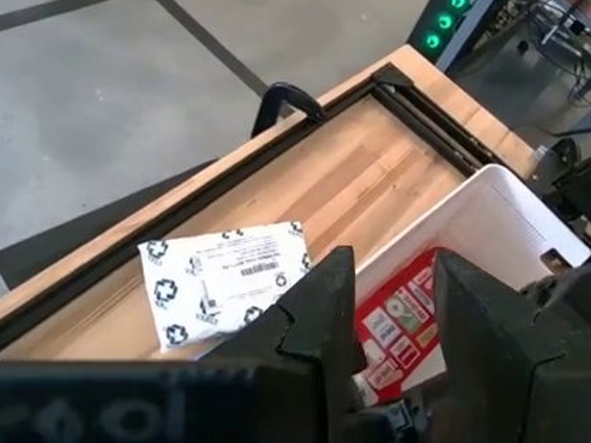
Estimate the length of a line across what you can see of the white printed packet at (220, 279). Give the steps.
Real span ≈ 17.2 cm
Edges: (148, 298), (308, 258)
Span in pixels = √((308 − 148)² + (298 − 258)²) = 165 px
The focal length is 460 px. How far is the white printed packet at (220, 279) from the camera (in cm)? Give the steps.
Distance = focal length × real span / span in pixels = 460 × 17.2 / 165 = 48.0 cm
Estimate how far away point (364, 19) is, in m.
2.433
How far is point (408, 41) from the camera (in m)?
2.324
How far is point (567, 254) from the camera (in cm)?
46.2
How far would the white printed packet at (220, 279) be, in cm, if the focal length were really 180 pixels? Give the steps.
Distance = focal length × real span / span in pixels = 180 × 17.2 / 165 = 18.8 cm
